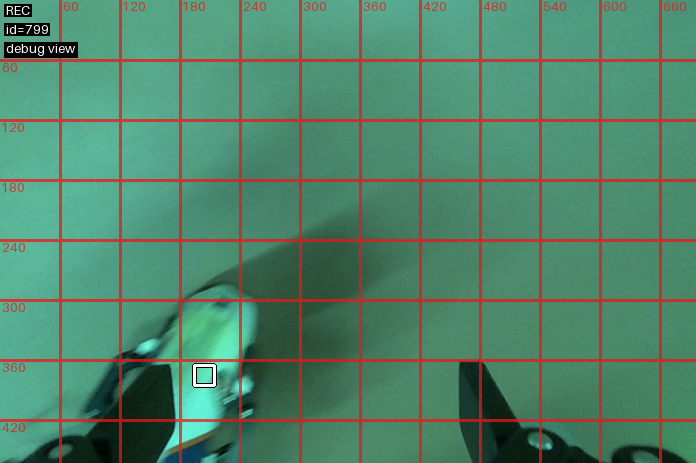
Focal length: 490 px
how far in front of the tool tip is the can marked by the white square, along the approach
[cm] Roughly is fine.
19 cm

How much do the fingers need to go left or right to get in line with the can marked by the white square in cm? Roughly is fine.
left: 10 cm

